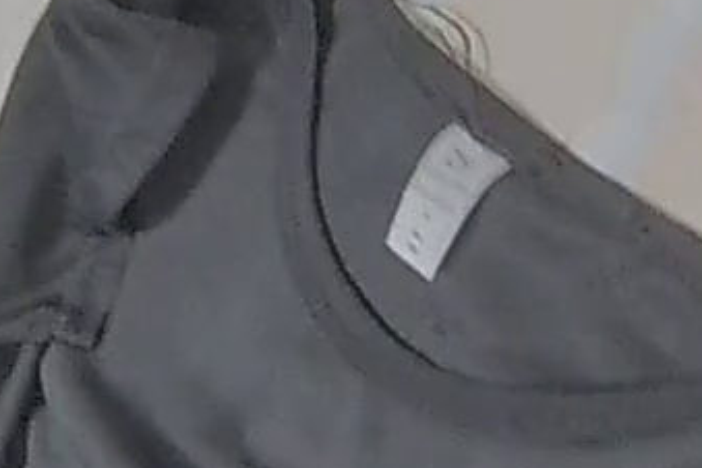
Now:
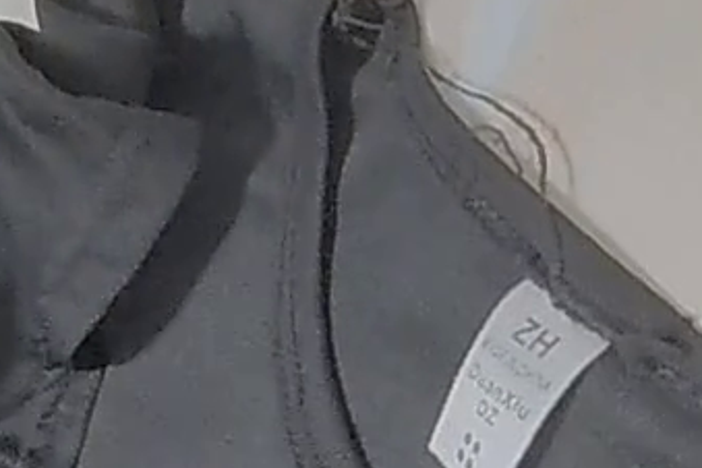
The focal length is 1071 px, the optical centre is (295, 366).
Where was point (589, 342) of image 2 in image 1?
[496, 162]
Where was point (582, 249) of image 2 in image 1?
[493, 104]
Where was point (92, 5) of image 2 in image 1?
out of view
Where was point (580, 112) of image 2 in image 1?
[494, 14]
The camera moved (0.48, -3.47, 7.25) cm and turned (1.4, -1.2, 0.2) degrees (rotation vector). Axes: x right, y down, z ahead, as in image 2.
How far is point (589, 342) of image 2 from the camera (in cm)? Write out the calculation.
Same point in image 1: (496, 162)
Lens distortion: small
Without the rotation = (496, 162) rotated by (-1.4, 1.2, -0.2) degrees = (518, 187)
Shift in y = 187 - 342 = -155 px
Pixels from centre = 187 - 366 = -179 px
Depth = (focal length · move down - pixels from centre · move ahead) / shift = (1071 · (-3.47) - (-179) · 7.25) / (-155) = (-3716.37 - (-1297.75)) / (-155) = -2418.62 / (-155) = 15.6 cm
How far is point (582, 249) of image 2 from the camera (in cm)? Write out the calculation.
Same point in image 1: (493, 104)
Lens distortion: small
Without the rotation = (493, 104) rotated by (-1.4, 1.2, -0.2) degrees = (514, 130)
Shift in y = 130 - 249 = -119 px
Pixels from centre = 130 - 366 = -236 px
Depth = (focal length · move down - pixels from centre · move ahead) / shift = (1071 · (-3.47) - (-236) · 7.25) / (-119) = (-3716.37 - (-1711)) / (-119) = -2005.37 / (-119) = 16.9 cm
